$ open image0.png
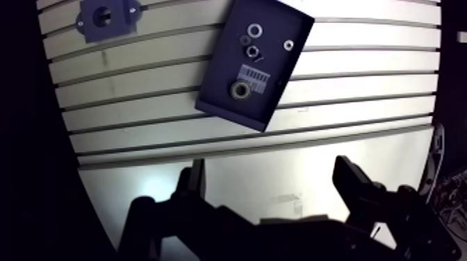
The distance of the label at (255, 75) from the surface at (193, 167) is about 31.2 cm.
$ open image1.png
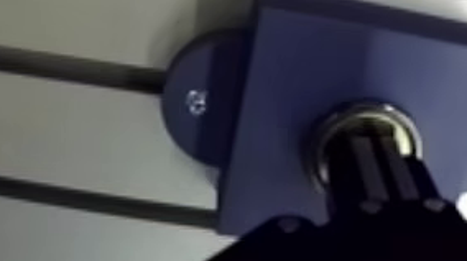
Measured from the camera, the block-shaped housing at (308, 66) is 17.0 cm away.
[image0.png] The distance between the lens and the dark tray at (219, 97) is 44.8 cm.
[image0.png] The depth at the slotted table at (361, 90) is 45.2 cm.
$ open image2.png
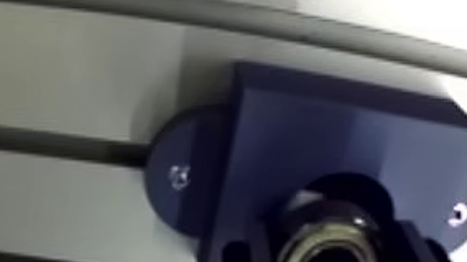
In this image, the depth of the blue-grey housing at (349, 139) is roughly 17.9 cm.
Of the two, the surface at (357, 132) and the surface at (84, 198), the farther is the surface at (84, 198).
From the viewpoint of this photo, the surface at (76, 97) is 19.3 cm away.
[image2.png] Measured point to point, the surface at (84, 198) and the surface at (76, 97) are 3.6 cm apart.
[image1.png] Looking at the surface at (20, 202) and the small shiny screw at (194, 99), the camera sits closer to the small shiny screw at (194, 99).
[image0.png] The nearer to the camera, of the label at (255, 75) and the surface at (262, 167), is the label at (255, 75).
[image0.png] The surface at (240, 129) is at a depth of 47.9 cm.
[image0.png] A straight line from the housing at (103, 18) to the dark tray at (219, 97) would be 24.3 cm long.
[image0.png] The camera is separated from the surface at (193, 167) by 15.0 cm.
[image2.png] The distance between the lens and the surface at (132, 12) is 18.7 cm.
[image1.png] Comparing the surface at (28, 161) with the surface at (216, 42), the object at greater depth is the surface at (28, 161).
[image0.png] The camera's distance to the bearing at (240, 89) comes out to 43.9 cm.
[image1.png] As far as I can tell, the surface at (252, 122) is 17.8 cm from the camera.
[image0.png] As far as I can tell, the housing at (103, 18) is 38.3 cm from the camera.
